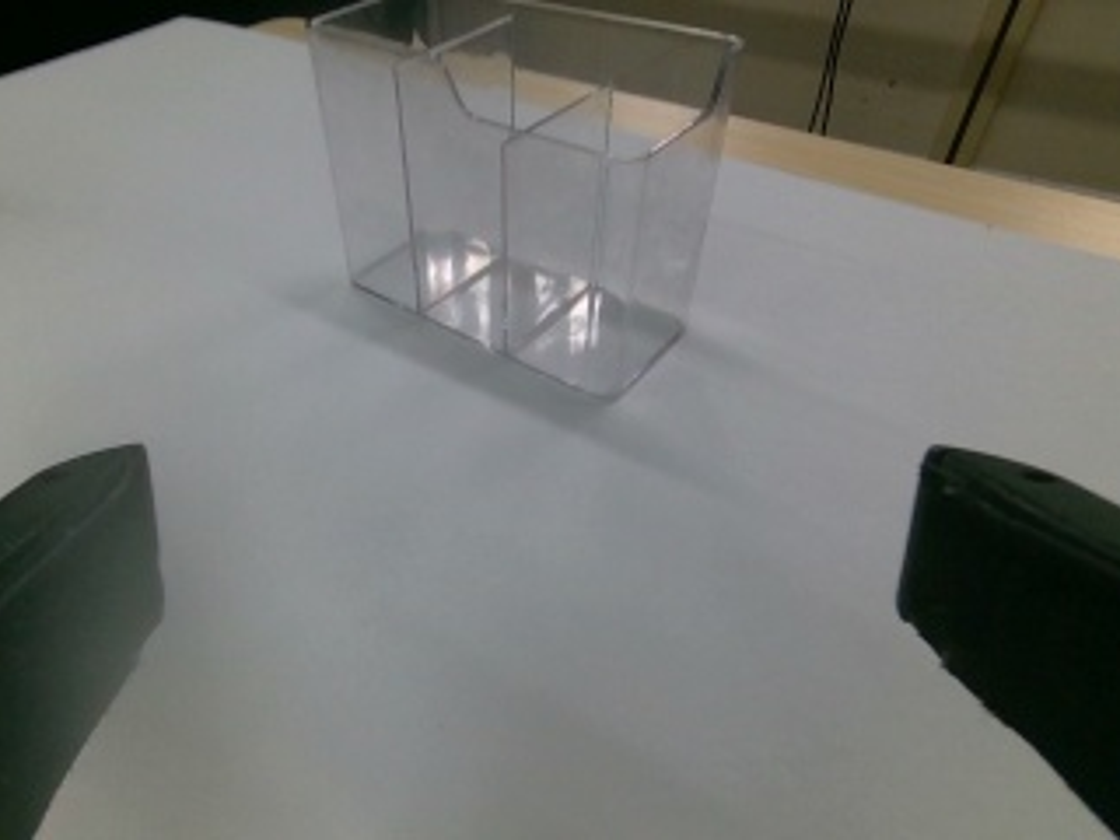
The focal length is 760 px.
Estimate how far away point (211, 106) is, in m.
0.465
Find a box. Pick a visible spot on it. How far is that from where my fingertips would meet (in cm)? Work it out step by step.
Where the fingertips would meet: at (517, 477), depth ≈ 11.2 cm
Box: at (519, 190), depth ≈ 22.0 cm
Forward = object depth − fingertip depth = 22.0 − 11.2 = 10.8 cm
Right of the fingertips ≈ 0.9 cm
Down from the fingertips ≈ -7.5 cm
Distance = √(forward² + right² + down²) = √(10.8² + 0.9² + (-7.5)²) = 13.2 cm
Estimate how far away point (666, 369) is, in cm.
26.4
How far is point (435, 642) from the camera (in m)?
0.192
